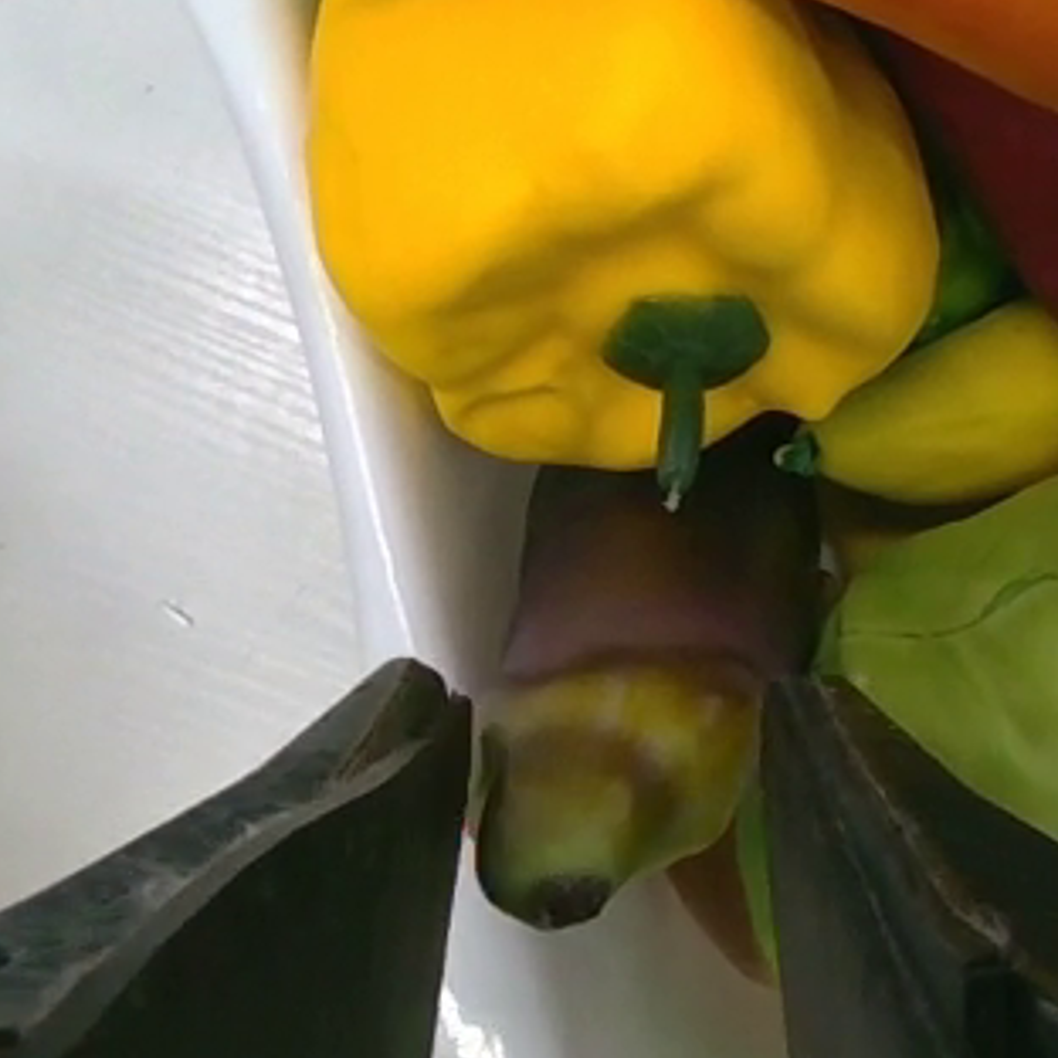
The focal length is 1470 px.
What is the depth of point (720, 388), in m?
0.193
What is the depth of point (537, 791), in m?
0.143
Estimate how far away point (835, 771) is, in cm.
11.0
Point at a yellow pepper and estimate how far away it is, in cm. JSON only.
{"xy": [629, 249], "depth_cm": 17.0}
